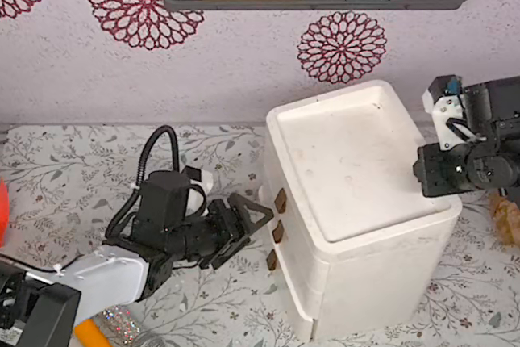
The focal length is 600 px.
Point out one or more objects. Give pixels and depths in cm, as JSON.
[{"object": "white three-drawer cabinet", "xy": [364, 243], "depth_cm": 76.0}, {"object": "orange microphone", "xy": [94, 339], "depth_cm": 92.0}]
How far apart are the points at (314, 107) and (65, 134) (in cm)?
57.2
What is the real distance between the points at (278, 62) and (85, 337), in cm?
62.1
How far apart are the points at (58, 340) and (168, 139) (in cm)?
39.2
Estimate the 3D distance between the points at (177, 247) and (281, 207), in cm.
16.4
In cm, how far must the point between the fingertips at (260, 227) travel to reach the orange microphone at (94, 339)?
30.5
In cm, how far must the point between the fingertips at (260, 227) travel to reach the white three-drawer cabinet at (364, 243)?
21.3
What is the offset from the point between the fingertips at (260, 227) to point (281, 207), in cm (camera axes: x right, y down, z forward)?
2.9, -3.4, -6.4
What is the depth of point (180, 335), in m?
0.947
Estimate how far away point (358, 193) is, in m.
0.824
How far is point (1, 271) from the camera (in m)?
0.535
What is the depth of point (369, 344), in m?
0.941
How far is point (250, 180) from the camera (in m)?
1.150
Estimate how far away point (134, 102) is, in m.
1.235
